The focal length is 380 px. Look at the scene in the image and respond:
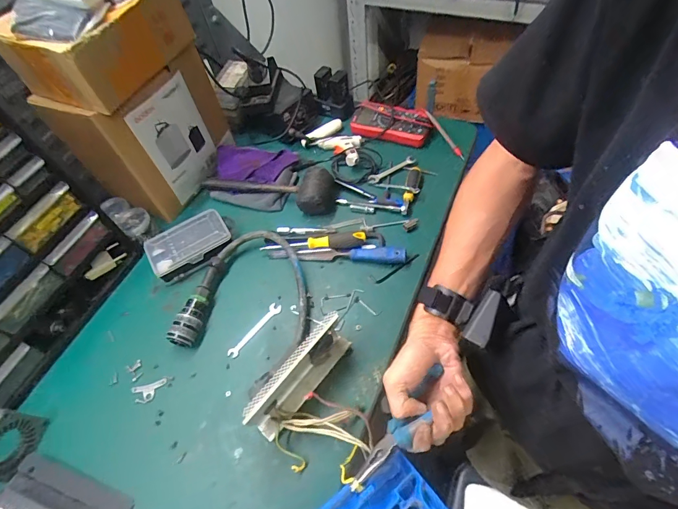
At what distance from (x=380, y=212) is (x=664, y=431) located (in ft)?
1.93

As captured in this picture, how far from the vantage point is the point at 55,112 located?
61.9 centimetres

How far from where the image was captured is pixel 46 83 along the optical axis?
56.2 cm

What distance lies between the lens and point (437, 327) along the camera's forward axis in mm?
454

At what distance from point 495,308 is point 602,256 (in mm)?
166

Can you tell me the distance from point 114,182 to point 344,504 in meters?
0.78

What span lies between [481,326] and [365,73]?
145.2 cm

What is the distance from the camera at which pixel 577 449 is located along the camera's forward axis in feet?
1.21

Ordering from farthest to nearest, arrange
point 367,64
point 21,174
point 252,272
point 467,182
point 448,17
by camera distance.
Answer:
point 367,64 → point 448,17 → point 252,272 → point 21,174 → point 467,182

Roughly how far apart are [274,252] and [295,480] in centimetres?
39.8

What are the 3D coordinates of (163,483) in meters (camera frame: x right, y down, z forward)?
(-0.258, 0.338, 0.554)

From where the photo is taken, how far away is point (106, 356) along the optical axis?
67.2cm

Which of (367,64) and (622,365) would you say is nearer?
(622,365)

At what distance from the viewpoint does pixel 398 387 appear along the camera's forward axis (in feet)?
1.35

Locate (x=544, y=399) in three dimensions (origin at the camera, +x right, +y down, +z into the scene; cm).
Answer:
(21.6, 15.3, 39.5)

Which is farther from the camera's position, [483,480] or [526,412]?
[483,480]

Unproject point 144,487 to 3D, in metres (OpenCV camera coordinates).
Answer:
(-0.285, 0.341, 0.551)

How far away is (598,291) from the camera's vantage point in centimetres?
29.3

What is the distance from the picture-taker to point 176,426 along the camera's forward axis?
599 millimetres

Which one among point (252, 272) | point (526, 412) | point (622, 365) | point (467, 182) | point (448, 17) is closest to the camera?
point (622, 365)

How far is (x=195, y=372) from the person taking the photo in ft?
2.12

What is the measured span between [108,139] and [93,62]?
11.9 cm

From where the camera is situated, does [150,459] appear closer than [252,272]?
Yes
